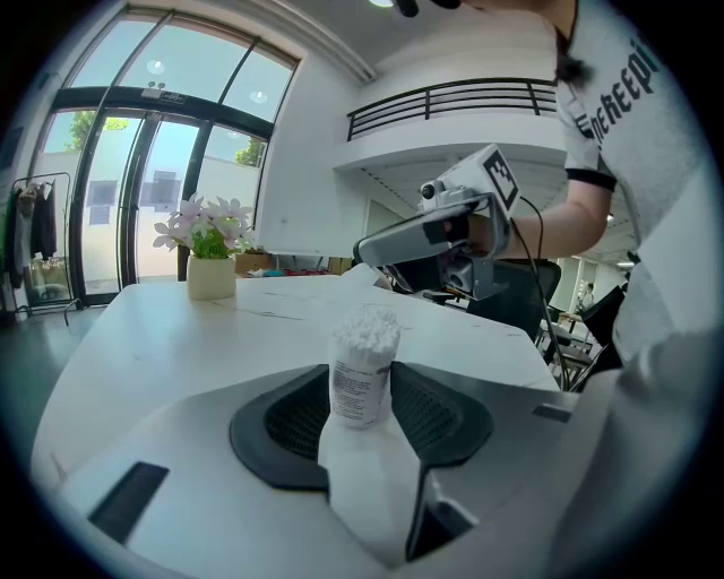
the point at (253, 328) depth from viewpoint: 0.21 m
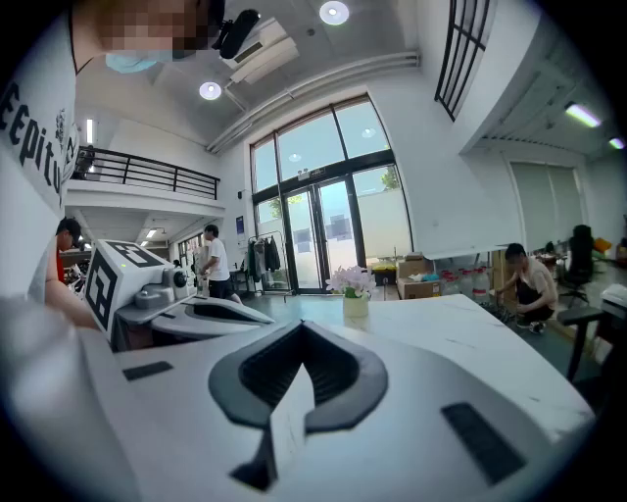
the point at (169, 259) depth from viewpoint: 3.81 m
